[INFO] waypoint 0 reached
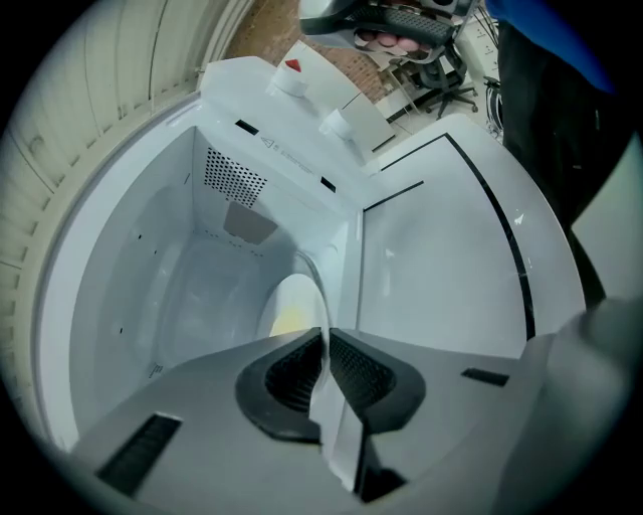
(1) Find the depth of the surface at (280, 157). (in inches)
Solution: 4.9 inches
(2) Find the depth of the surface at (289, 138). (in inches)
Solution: 4.8 inches
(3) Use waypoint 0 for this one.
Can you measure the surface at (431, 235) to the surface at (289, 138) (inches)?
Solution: 6.7 inches
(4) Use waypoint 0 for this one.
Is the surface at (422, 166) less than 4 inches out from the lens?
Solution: No
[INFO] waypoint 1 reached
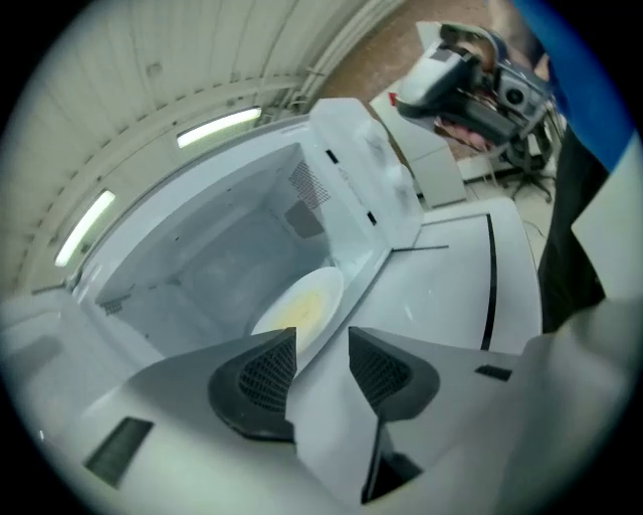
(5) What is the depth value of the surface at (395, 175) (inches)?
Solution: 7.3 inches
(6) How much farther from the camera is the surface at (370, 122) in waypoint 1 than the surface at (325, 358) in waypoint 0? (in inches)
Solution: 2.0 inches
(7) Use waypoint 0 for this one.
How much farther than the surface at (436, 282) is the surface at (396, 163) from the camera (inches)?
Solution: 3.7 inches
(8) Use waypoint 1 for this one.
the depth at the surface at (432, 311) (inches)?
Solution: 5.3 inches
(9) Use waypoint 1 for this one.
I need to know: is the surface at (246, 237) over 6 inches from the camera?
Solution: Yes
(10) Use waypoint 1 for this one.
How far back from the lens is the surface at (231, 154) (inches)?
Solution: 4.7 inches
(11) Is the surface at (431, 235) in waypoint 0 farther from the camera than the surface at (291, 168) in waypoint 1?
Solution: No
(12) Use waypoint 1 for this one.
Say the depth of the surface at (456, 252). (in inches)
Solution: 6.5 inches
